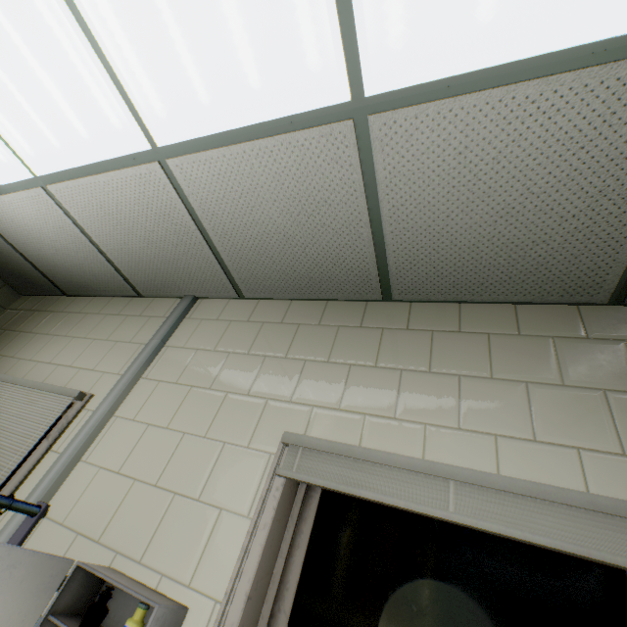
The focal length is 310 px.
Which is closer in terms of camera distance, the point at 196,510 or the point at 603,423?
the point at 603,423

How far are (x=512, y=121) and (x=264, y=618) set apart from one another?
1.87 m

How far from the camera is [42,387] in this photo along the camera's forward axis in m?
2.02

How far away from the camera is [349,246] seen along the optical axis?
1594 millimetres

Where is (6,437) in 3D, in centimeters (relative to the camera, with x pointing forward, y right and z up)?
(181, -177, -72)

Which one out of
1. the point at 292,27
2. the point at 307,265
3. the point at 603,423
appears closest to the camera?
the point at 292,27

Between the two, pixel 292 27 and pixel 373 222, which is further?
pixel 373 222

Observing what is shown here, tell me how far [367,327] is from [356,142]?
2.99 ft

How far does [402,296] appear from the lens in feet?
5.70

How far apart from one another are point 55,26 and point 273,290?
1468mm

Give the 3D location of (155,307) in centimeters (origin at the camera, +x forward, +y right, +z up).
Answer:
(246, -124, 5)

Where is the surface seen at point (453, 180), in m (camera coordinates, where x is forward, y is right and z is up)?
(1.22, 0.54, 0.52)

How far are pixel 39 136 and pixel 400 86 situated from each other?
1848 mm

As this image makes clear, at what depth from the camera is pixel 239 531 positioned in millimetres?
1199

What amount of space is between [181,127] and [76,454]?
5.53 feet

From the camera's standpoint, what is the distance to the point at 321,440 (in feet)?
4.20

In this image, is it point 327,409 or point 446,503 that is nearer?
point 446,503

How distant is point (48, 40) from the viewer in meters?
1.28

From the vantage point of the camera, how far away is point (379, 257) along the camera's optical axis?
160cm

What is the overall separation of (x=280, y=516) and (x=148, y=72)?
6.02ft

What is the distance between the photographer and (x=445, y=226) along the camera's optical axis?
1366mm

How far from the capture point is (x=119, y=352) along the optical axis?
2184 mm

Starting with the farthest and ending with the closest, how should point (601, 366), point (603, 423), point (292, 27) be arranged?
point (601, 366) → point (603, 423) → point (292, 27)
